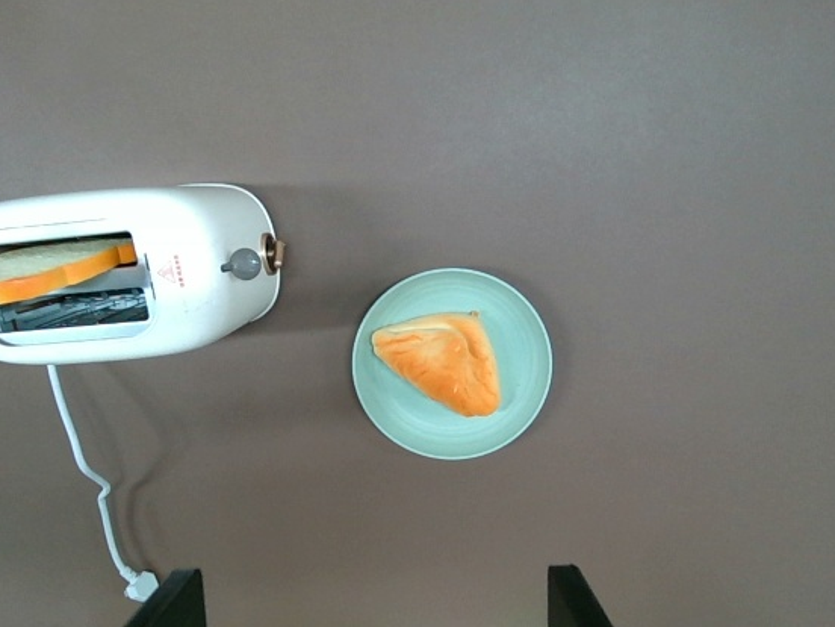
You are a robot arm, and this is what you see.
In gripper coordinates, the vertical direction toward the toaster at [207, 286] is up.
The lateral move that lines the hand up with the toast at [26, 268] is 25.9 cm left.
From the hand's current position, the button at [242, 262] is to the left.
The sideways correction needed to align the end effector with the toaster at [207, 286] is 14.8 cm left.
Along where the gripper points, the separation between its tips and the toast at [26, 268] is 25.1 cm.
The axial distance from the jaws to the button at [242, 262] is 29.8 cm.
